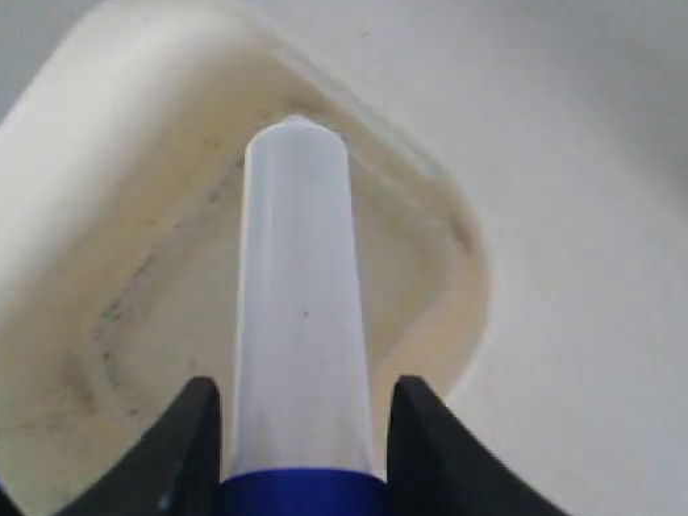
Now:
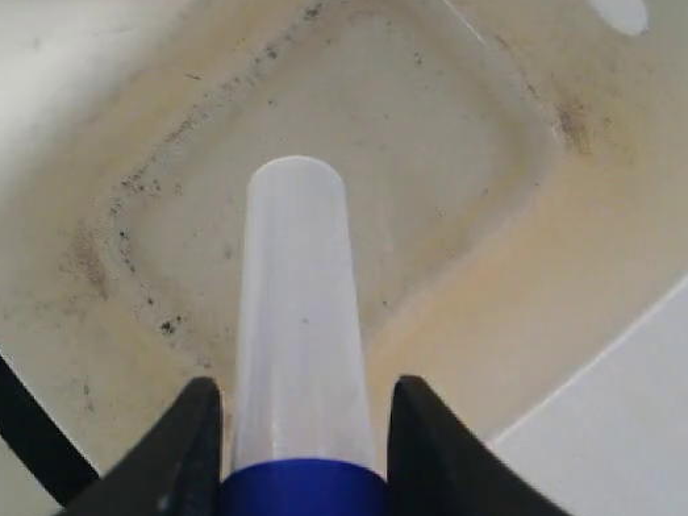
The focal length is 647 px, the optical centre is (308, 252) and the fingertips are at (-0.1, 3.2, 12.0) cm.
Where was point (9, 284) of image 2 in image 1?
[0, 409]
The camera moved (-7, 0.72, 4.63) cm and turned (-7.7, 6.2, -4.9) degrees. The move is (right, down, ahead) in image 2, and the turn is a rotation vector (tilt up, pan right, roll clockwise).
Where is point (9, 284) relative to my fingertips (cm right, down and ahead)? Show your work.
In image 1: (0, 409)
Lens distortion: small
Corrected for the turn = (0, 409) rotated by (7.7, -6.2, 4.9) degrees = (-92, 295)
Shift in x = -92 - 9 = -101 px
Pixels from centre = -92 - 308 = -400 px
Depth = (focal length × move right - pixels from centre × move ahead) / shift = (647 × (-7) - (-400) × 4.63) / (-101) = (-4529 - (-1852)) / (-101) = -2677 / (-101) = 26.5 cm
Right of the camera = (x - centre x) × depth / focal length = (9 - 308) × 26.5 / 647 = -12.2 cm
Down from the camera = (y - centre y) × depth / focal length = (284 - 252) × 26.5 / 647 = 1.3 cm
From the fingertips = (right, down, depth) - fingertips = (-12.2, 1.3, 26.5) - (-0.1, 3.2, 12.0) = (-12.1, -1.9, 14.5) cm
If I closed now, would that point be between the fingertips? no
